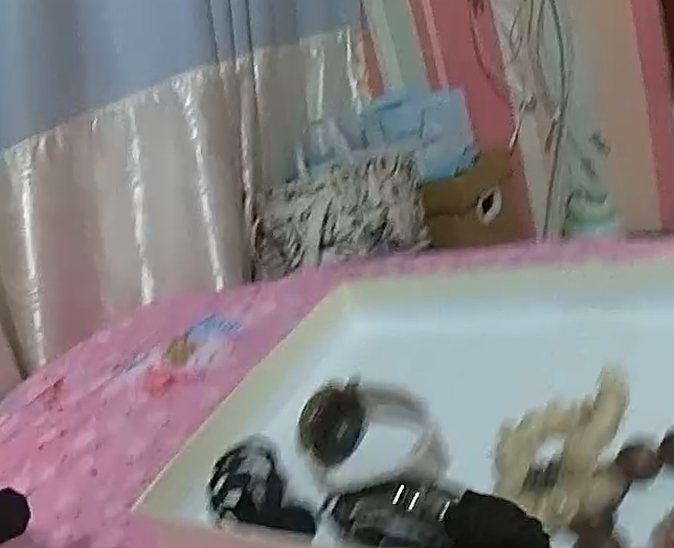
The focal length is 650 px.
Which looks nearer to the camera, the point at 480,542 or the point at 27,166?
the point at 480,542

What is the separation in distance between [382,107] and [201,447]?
0.956m

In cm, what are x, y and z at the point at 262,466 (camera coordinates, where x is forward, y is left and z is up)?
(28.9, 3.7, -8.6)

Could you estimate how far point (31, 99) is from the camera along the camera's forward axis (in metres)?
0.641

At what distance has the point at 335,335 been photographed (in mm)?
471

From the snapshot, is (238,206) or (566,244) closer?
(566,244)

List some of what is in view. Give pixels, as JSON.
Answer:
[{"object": "silvery metal bangle", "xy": [372, 431]}]

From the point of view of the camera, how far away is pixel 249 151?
0.915m

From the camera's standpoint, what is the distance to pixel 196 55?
2.486 ft

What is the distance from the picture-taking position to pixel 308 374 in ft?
1.439

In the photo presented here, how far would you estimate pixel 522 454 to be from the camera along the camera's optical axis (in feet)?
0.847

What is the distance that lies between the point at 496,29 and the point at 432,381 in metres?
0.909

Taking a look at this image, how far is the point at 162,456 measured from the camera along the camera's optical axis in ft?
1.351

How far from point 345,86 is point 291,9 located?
221 mm

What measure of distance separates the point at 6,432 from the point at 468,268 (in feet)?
1.440

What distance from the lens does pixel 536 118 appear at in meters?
1.127

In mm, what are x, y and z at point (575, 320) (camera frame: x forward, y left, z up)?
(388, -149, -28)

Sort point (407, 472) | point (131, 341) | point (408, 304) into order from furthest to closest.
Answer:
point (131, 341), point (408, 304), point (407, 472)
